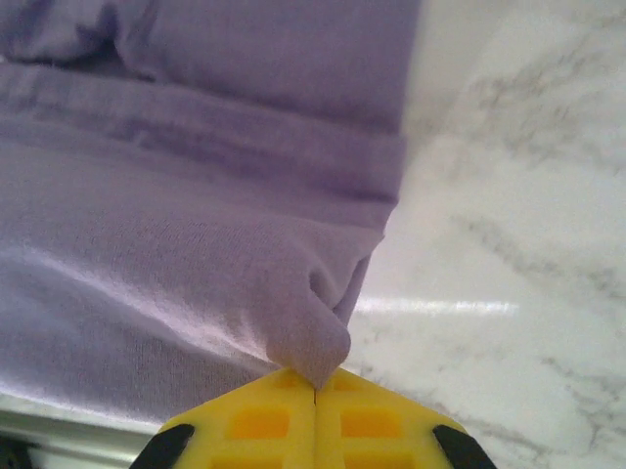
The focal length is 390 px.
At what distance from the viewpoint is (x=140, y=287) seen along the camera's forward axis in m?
0.107

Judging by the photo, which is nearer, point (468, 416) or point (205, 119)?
point (205, 119)

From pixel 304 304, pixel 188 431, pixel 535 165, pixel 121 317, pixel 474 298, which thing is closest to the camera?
pixel 188 431

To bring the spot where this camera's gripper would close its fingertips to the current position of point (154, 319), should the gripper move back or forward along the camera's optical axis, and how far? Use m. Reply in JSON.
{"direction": "forward", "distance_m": 0.023}

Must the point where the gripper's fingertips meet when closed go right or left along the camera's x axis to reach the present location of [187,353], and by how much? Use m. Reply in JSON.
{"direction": "left", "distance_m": 0.039}

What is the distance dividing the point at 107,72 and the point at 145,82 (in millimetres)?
27

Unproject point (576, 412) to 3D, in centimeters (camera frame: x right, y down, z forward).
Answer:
(13.1, 8.7, 19.0)

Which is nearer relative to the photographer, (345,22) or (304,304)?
(304,304)

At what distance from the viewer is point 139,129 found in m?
0.194

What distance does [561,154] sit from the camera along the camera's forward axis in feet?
0.533

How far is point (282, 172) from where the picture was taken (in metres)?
0.181

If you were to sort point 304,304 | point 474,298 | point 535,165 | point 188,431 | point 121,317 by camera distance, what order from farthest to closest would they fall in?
point 474,298 > point 535,165 > point 121,317 > point 304,304 > point 188,431

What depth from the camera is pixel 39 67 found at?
0.209m

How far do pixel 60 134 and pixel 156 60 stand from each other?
64 millimetres

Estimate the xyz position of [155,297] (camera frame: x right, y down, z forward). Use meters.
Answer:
(-0.044, 0.017, 0.106)

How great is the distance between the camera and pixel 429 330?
0.202 meters

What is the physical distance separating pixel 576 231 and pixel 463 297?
0.190 feet

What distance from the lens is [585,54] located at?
0.495 feet

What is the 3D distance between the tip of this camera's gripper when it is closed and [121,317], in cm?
7.0

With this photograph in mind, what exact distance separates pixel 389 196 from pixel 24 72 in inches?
8.27

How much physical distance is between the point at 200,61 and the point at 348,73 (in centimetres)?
7.3

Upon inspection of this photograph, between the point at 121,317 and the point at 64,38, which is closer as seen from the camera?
the point at 121,317

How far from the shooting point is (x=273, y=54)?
0.580 feet

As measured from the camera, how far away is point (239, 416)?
70mm

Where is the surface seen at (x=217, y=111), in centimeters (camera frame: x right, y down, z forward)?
(-4.6, -6.1, 18.4)

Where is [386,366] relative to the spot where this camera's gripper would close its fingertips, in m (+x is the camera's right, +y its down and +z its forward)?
(0.041, 0.036, 0.122)
